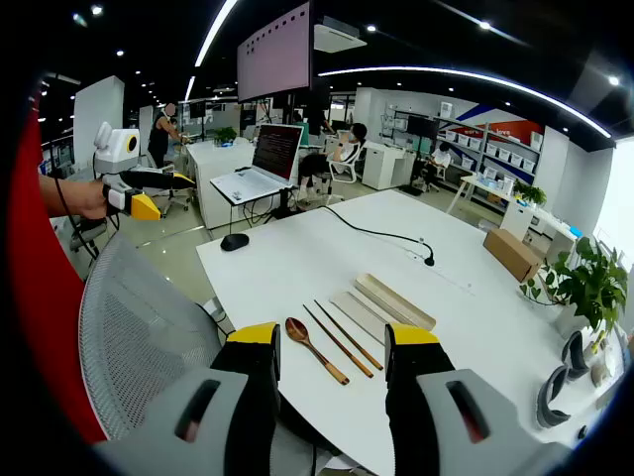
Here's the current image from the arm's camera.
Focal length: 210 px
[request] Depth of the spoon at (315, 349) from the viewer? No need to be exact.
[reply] 390 mm.
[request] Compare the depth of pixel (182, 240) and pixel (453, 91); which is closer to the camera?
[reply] Pixel (182, 240).
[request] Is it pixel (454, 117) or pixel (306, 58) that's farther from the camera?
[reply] Pixel (454, 117).
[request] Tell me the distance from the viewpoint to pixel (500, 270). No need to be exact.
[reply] 621 mm.
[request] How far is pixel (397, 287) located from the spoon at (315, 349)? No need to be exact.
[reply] 313 mm.
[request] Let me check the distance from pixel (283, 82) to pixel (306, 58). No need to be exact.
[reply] 127 mm.
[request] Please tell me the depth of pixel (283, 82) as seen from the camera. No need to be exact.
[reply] 571 mm.
